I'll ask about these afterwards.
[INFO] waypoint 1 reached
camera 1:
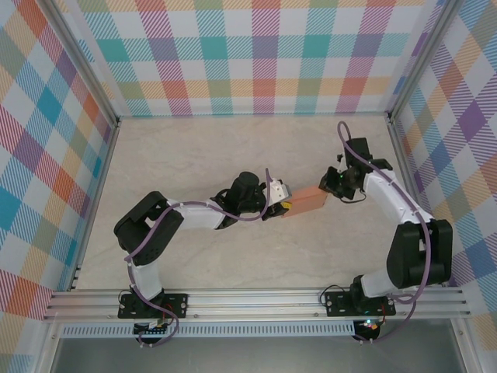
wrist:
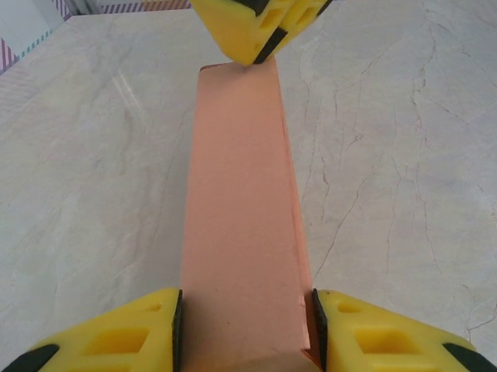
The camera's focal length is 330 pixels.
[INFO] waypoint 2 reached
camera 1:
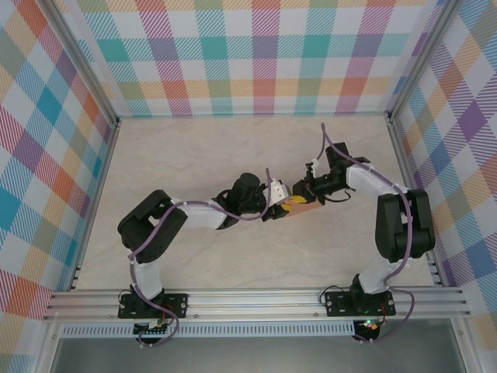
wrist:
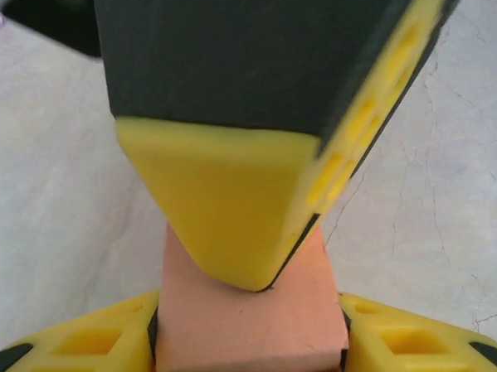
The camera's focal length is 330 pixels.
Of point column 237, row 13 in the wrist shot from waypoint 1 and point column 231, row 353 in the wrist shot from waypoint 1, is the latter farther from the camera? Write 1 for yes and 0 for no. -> 0
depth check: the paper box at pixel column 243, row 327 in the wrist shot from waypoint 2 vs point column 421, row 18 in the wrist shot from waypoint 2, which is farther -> The paper box at pixel column 243, row 327 in the wrist shot from waypoint 2 is deeper.
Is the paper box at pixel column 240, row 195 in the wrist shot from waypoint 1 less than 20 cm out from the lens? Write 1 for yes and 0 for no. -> 1
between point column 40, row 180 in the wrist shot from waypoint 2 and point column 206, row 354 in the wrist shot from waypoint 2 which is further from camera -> Point column 40, row 180 in the wrist shot from waypoint 2 lies farther out.
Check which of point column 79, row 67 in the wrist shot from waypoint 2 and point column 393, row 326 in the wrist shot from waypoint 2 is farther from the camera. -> It's point column 79, row 67 in the wrist shot from waypoint 2.
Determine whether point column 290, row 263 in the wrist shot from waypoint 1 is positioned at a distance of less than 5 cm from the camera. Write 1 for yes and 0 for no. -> 0
